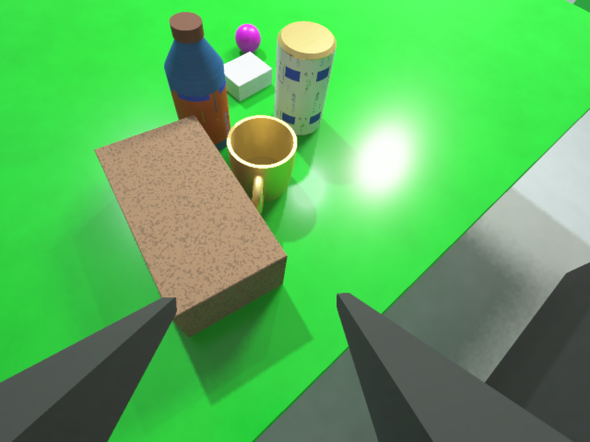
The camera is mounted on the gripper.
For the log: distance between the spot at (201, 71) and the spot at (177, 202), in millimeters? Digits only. 136
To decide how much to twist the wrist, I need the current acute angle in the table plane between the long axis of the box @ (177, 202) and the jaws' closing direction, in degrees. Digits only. 60
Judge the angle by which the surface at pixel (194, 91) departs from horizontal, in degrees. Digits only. 90
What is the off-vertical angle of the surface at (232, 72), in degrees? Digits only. 90
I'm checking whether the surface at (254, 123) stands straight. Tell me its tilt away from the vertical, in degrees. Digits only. 1
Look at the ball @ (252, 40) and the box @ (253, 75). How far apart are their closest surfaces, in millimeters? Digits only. 21
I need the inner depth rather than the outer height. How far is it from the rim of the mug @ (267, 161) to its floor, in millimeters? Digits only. 62
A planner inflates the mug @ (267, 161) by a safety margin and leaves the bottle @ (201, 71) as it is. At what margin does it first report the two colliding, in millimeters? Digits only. 33
